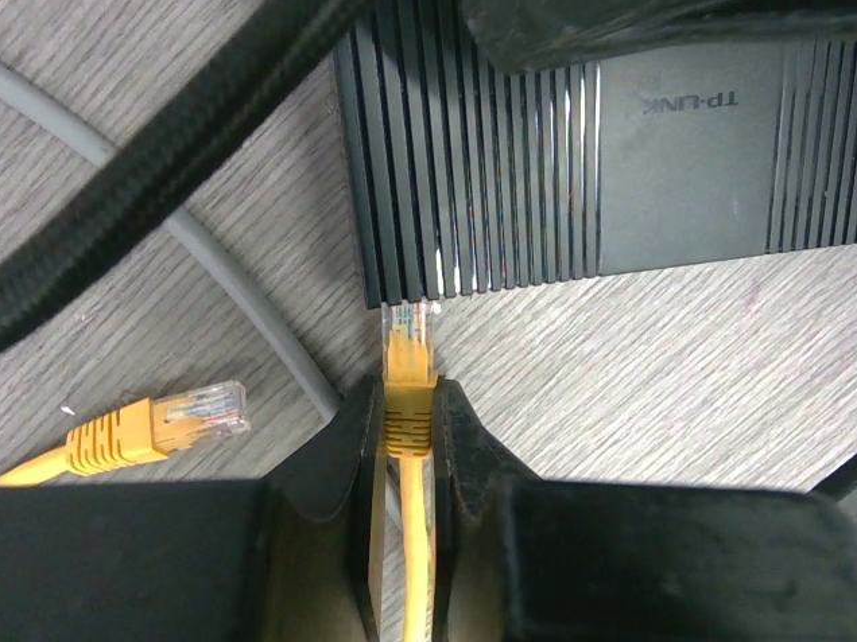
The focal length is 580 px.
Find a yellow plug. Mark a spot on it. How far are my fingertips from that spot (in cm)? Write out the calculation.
Where the fingertips would meet: pixel (402, 392), depth ≈ 14.9 cm
Yellow plug: pixel (155, 427), depth ≈ 13.6 cm
Forward = object depth - fingertip depth = 13.6 - 14.9 = -1.3 cm
Right of the fingertips ≈ -5.8 cm
Down from the fingertips ≈ 0.7 cm
Distance = sqrt(forward^2 + right^2 + down^2) = sqrt((-1.3)^2 + (-5.8)^2 + 0.7^2) = 6.0 cm
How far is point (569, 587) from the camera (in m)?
0.031
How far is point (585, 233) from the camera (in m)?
0.121
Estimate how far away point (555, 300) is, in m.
0.152
